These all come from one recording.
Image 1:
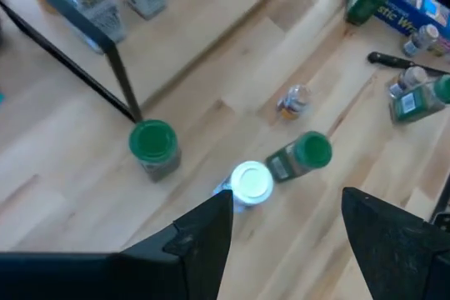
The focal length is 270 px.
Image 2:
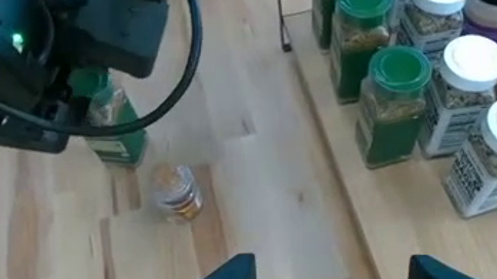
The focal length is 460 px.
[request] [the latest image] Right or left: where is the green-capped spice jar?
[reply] right
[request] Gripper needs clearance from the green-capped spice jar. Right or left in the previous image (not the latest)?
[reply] left
